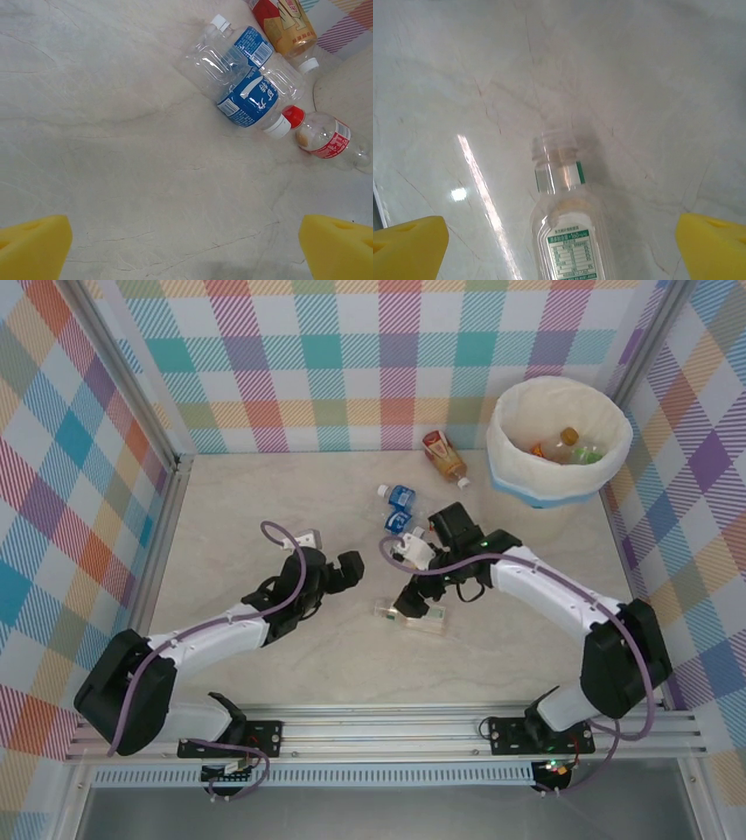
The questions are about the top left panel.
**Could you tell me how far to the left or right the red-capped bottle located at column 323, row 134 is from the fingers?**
Right 19.5cm

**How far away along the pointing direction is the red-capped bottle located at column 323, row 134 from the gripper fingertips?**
Approx. 21.8cm

